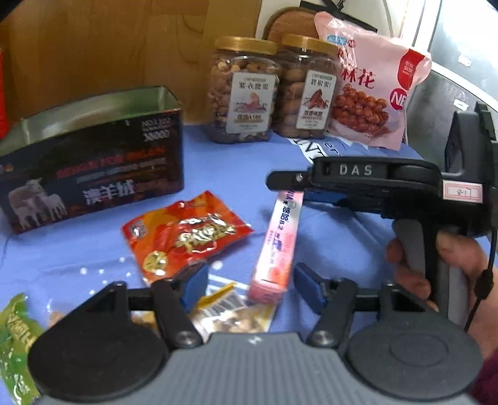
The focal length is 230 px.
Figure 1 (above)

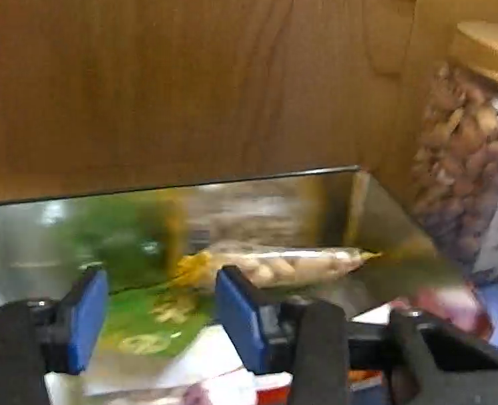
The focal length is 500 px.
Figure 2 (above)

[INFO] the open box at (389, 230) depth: 24cm
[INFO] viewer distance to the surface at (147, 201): 24cm
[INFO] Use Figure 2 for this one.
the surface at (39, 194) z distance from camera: 31cm
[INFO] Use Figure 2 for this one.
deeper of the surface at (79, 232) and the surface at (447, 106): the surface at (447, 106)
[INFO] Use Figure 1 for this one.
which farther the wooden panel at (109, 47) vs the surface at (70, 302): the wooden panel at (109, 47)
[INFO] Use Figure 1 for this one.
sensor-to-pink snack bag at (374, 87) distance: 32cm
